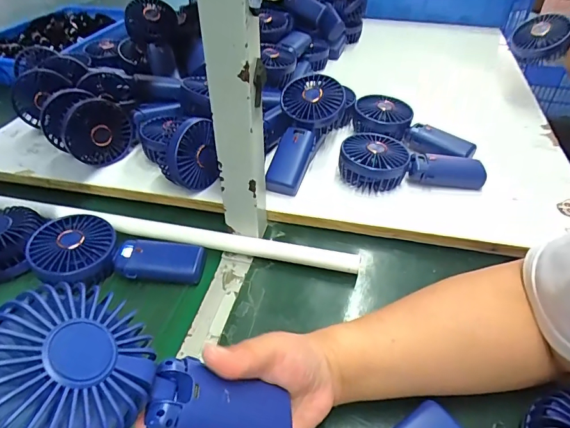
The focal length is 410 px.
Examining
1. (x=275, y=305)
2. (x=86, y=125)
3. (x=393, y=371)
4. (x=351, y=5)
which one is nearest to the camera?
(x=393, y=371)

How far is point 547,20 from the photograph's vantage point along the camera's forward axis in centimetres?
67.4

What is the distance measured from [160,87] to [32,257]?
0.29 meters

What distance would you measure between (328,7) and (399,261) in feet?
1.86

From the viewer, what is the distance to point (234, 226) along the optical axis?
46.2cm

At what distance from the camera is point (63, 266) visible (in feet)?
1.38

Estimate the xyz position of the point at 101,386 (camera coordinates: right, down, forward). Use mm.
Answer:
(-87, 82, 195)

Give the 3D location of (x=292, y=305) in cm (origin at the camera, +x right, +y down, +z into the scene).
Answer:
(0.8, 9.4, 42.3)

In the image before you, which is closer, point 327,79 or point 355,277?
point 355,277

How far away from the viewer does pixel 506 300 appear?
0.34 m

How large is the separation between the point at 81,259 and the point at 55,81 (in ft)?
1.04

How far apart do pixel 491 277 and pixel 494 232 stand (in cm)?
18.8

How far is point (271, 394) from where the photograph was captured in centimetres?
27.2

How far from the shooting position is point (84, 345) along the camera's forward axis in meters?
0.20

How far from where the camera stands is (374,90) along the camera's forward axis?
54.21 inches

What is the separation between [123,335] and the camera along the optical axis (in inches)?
8.52

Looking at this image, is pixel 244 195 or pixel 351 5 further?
pixel 351 5

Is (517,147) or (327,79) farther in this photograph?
(517,147)

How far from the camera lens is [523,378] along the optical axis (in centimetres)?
33.6

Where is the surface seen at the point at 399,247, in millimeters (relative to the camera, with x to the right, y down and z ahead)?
(135, 40, 483)

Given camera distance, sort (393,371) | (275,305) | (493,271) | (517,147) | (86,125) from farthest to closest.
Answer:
(517,147)
(86,125)
(275,305)
(493,271)
(393,371)

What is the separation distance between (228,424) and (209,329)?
16.7 centimetres

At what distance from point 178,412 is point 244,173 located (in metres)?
0.24
